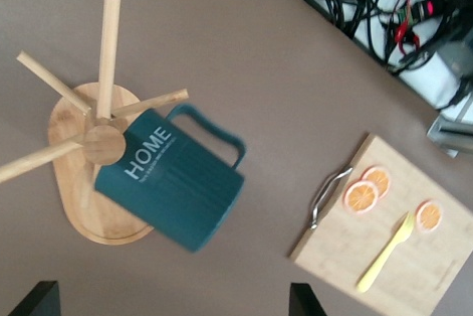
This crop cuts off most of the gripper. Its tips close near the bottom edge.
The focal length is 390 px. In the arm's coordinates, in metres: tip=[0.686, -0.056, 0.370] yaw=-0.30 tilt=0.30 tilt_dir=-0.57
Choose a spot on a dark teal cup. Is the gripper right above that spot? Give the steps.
Dark teal cup: pixel (170, 181)
Going straight down, the gripper lands at: (134, 212)
Gap right in the image ≈ 0.026 m
Gap up in the image ≈ 0.025 m
Image right, in the arm's axes = (cos(yaw), sin(yaw)) = (cos(-0.30), sin(-0.30)) = (0.955, -0.296)
Image up, in the arm's axes = (-sin(yaw), cos(yaw)) = (0.296, 0.955)
Move = gap right * image right + gap up * image up = 0.026 * (0.955, -0.296) + 0.025 * (0.296, 0.955) = (0.032, 0.016) m
Goal = tip + move = (0.686, -0.056) + (0.032, 0.016) = (0.718, -0.040) m
Length of the move = sqrt(0.032^2 + 0.016^2) = 0.036 m
Lined up (within 0.02 m)? 0.036 >= 0.02, so no
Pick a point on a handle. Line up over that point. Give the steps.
Handle: pixel (186, 109)
Going straight down, the gripper lands at: (134, 212)
Gap right in the image ≈ 0.103 m
Gap up in the image ≈ 0.066 m
Image right, in the arm's axes = (cos(yaw), sin(yaw)) = (cos(-0.30), sin(-0.30)) = (0.955, -0.296)
Image up, in the arm's axes = (-sin(yaw), cos(yaw)) = (0.296, 0.955)
Move = gap right * image right + gap up * image up = 0.103 * (0.955, -0.296) + 0.066 * (0.296, 0.955) = (0.118, 0.033) m
Goal = tip + move = (0.686, -0.056) + (0.118, 0.033) = (0.804, -0.023) m
Length of the move = sqrt(0.118^2 + 0.033^2) = 0.123 m
Lined up before moving (within 0.02 m)? 0.123 >= 0.02, so no
